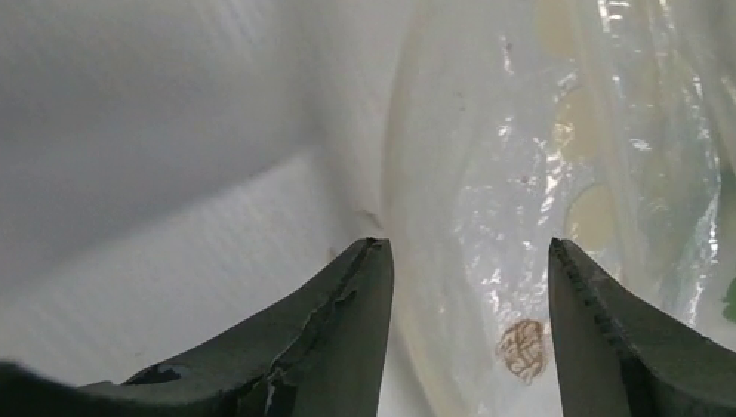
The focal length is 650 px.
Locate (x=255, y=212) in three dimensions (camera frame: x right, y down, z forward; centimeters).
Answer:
(-3.2, 0.1, 18.8)

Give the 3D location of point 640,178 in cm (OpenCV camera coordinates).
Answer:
(10.5, -1.1, 24.0)

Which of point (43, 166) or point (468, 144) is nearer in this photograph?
point (43, 166)

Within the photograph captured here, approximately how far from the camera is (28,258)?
16.8cm

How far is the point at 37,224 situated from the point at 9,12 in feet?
0.161

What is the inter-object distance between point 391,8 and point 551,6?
0.178ft

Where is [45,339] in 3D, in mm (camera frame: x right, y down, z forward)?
(-80, 33, 176)

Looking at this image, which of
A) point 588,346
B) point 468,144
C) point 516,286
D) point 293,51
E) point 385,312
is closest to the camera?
point 588,346

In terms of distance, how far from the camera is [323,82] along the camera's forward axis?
0.183 m

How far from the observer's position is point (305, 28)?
0.176 metres

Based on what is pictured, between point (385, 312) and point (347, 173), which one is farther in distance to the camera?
point (347, 173)

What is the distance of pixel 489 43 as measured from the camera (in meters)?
0.194

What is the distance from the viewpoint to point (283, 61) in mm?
177

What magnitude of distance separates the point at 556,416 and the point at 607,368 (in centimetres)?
20.6

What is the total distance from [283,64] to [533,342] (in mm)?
144

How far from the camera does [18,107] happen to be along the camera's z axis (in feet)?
0.513

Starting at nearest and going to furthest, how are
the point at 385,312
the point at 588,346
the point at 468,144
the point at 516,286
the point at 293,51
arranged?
the point at 588,346 < the point at 385,312 < the point at 293,51 < the point at 468,144 < the point at 516,286

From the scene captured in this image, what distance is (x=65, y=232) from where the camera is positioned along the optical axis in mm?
169

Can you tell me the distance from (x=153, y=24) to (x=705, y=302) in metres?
0.252

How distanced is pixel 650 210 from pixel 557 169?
0.184 feet

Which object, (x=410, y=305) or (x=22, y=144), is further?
(x=410, y=305)

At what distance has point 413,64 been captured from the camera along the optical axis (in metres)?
0.191

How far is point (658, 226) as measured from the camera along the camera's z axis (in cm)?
25.2
